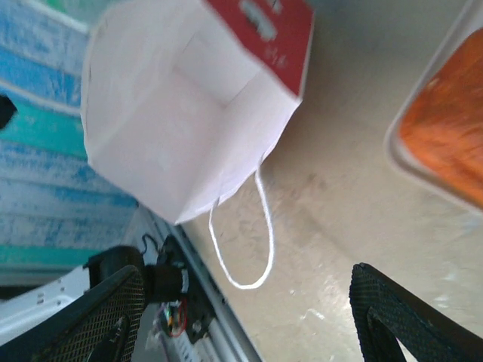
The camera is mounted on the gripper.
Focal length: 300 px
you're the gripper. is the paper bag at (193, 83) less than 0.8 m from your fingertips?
Yes.
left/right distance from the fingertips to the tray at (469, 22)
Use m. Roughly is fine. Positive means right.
0.19
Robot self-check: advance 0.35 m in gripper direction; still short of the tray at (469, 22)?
No.
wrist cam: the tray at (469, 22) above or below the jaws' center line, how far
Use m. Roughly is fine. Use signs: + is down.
-0.08
